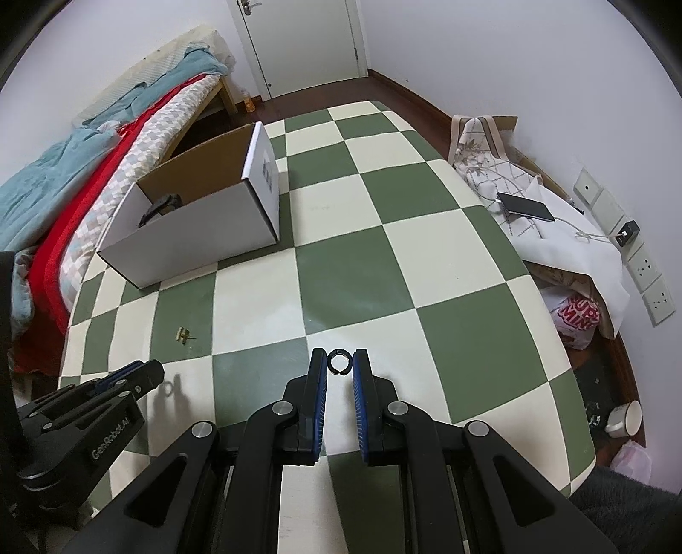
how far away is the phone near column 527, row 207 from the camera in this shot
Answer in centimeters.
48.6 cm.
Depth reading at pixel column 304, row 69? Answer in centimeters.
156.5 cm.
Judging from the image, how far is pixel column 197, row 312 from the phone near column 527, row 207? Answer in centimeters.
66.9 cm.
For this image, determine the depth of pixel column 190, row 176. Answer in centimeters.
25.0 cm.
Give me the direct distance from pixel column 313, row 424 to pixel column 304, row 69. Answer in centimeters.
237.6 cm.
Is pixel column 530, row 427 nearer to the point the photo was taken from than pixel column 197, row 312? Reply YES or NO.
YES.
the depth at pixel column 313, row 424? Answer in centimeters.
6.9 cm.
